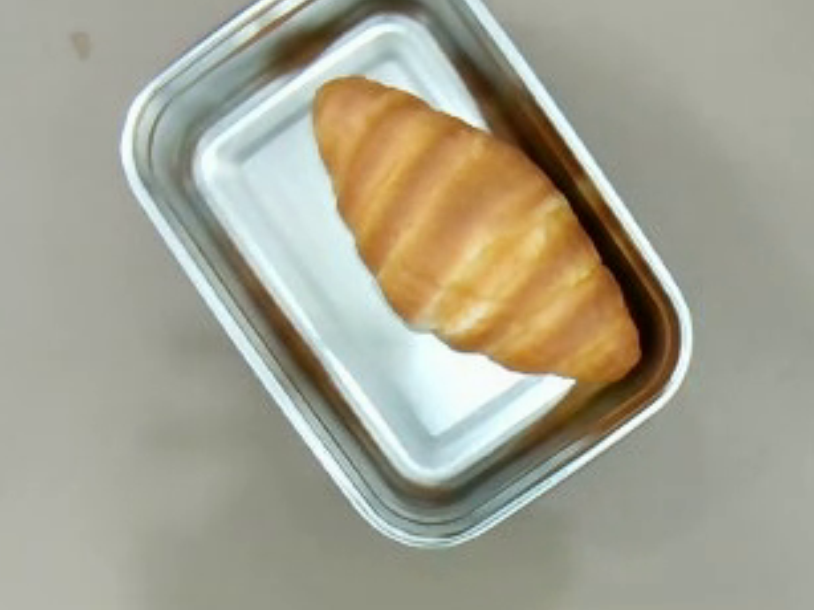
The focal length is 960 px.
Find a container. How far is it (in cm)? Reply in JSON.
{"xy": [436, 438], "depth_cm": 36.4}
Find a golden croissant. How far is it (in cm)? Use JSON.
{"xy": [478, 253], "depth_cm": 31.1}
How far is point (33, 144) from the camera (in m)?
0.34
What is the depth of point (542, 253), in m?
0.31
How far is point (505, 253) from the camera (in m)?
0.31
